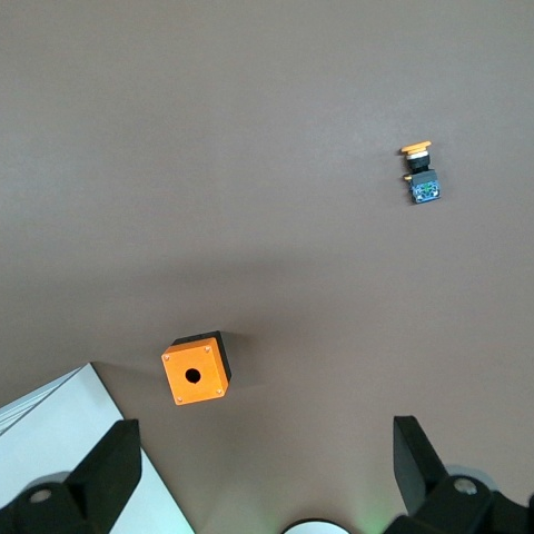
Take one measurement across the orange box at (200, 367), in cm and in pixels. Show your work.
Physical span ≈ 8.4 cm
Edges: (167, 376), (227, 361)
Span in the image = √((227 − 167)² + (376 − 361)²) = 62 px
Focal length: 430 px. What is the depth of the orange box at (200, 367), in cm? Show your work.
Depth = focal length × physical span / span in the image = 430 × 8.4 / 62 = 58.3 cm
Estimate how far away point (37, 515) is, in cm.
9.7
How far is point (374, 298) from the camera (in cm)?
62.8
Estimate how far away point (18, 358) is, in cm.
66.6
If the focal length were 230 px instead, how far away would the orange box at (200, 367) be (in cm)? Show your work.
Depth = focal length × physical span / span in the image = 230 × 8.4 / 62 = 31.2 cm
